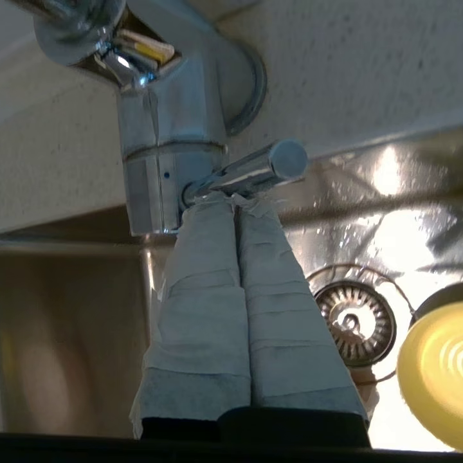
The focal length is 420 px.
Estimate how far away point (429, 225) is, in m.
0.367
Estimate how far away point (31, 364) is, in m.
0.409
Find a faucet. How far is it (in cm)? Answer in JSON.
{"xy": [188, 74], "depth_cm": 17.2}
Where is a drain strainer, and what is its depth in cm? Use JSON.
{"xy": [357, 312], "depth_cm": 40.0}
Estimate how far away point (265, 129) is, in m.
0.226
